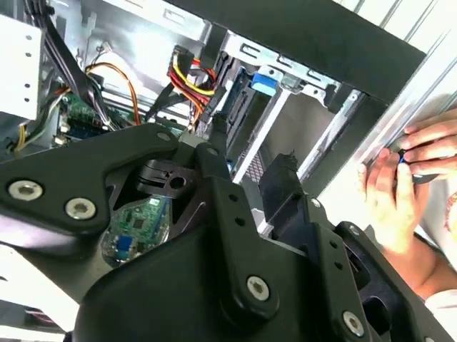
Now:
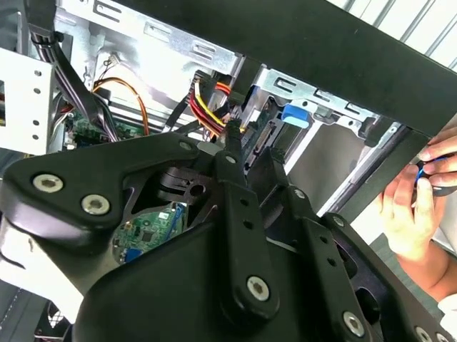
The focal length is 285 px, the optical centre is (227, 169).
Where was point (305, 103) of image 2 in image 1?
[271, 72]
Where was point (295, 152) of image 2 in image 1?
[267, 121]
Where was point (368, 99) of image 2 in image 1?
[326, 65]
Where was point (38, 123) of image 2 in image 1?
[29, 86]
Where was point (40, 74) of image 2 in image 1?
[30, 38]
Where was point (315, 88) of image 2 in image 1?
[278, 54]
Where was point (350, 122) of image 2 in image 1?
[315, 91]
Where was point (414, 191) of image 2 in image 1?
[395, 177]
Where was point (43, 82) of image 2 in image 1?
[33, 46]
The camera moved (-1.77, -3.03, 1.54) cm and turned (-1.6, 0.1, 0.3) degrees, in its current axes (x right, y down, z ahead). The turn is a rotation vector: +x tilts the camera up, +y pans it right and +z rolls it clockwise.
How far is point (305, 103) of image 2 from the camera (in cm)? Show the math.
In image 1: (271, 72)
Lens distortion: small
Without the rotation = (271, 72) rotated by (1.6, -0.1, -0.3) degrees = (270, 63)
Parallax in y = 63 - 103 = -40 px
Pixels from centre = 63 - 169 = -106 px
Depth = (focal length * move down - pixels from centre * move ahead) / parallax = (285 * (-3.03) - (-106) * 1.54) / (-40) = (-863.55 - (-163.24)) / (-40) = -700.31 / (-40) = 17.5 cm
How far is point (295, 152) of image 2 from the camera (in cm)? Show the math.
In image 1: (267, 121)
Lens distortion: small
Without the rotation = (267, 121) rotated by (1.6, -0.1, -0.3) degrees = (266, 113)
Parallax in y = 113 - 152 = -39 px
Pixels from centre = 113 - 169 = -56 px
Depth = (focal length * move down - pixels from centre * move ahead) / parallax = (285 * (-3.03) - (-56) * 1.54) / (-39) = (-863.55 - (-86.24)) / (-39) = -777.31 / (-39) = 19.9 cm
